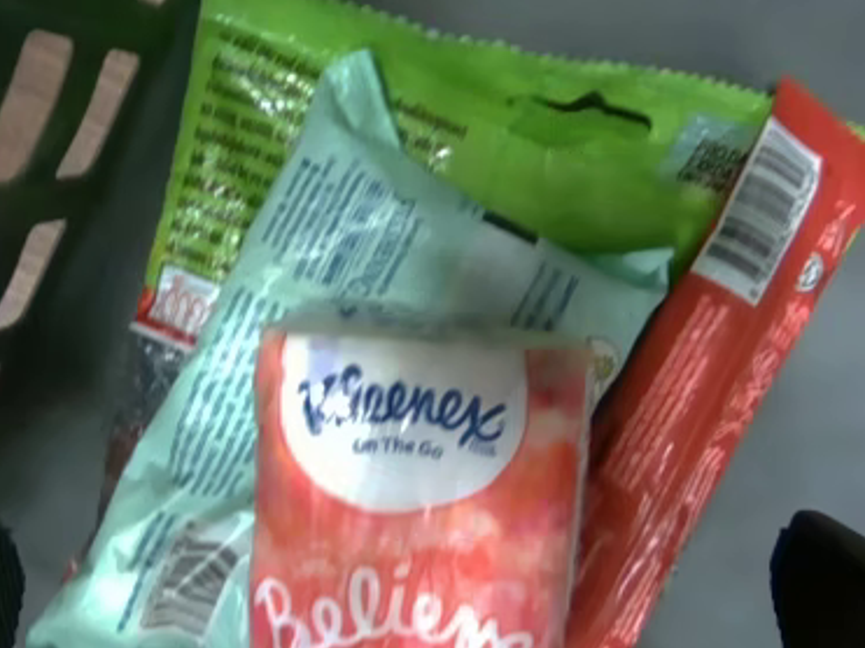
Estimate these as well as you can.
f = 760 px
To pass between the red packet near (702, 378) and the pale green packet near (332, 262) without going around either, which side of the red packet near (702, 378) should the fingers skim past, left or right?
Left.
In a mirror-image copy of the picture, is the red packet near (702, 378) farther right than the pale green packet near (332, 262)?
No.
Which is safer from a crop that removes the top part of the photo, the pale green packet near (332, 262) or the Kleenex pack?
The Kleenex pack.
